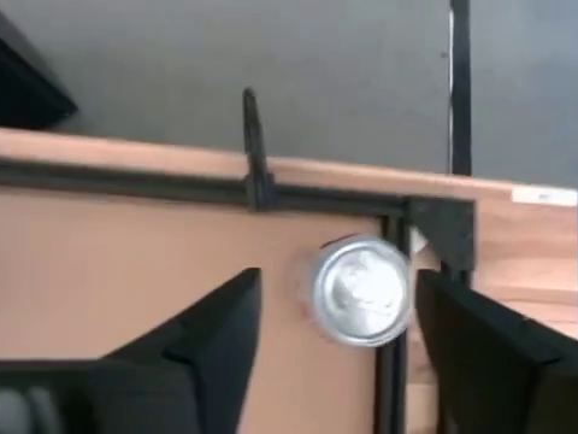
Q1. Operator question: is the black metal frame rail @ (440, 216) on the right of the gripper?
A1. Yes

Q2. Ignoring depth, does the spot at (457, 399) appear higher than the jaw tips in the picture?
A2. No

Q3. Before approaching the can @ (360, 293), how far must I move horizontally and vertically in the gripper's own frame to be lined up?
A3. 23 millimeters right and 71 millimeters down

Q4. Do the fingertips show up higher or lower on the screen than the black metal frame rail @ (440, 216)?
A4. Lower

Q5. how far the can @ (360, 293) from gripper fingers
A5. 136 millimeters

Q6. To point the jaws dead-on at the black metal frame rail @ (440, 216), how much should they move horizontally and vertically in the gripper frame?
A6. 101 millimeters right and 57 millimeters down

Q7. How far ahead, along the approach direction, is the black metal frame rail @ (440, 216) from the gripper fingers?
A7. 211 millimeters

